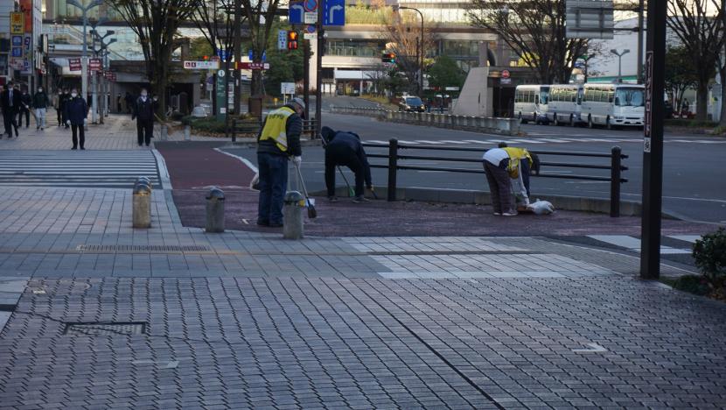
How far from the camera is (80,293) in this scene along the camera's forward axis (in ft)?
31.2

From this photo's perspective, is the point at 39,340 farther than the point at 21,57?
No

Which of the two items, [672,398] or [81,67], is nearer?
[672,398]

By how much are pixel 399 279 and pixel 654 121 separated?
3.01m

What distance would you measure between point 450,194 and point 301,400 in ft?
46.3

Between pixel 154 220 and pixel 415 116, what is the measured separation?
56.6m

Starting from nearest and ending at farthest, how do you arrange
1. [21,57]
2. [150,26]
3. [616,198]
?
[616,198] → [150,26] → [21,57]

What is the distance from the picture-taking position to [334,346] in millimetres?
7625

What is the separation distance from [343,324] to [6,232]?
7071 mm

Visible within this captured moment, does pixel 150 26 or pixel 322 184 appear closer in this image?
pixel 322 184

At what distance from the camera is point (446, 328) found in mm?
8336

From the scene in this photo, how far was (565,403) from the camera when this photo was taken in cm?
623

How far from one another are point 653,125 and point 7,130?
3272 centimetres

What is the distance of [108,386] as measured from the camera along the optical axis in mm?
6492

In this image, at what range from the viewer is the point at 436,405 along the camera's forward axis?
6.15m

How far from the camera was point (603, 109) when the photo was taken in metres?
66.4

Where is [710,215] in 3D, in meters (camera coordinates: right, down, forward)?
(5.97, 0.17, 18.75)

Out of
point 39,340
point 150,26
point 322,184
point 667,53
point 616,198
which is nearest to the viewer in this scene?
point 39,340

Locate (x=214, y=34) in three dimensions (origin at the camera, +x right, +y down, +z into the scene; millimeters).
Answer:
(-8113, -9310, 59781)

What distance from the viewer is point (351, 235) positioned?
1474 cm

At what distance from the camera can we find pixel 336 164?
762 inches

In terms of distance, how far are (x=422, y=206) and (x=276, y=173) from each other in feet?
15.3

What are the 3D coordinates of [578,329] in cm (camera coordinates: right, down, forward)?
(165, 96, 838)
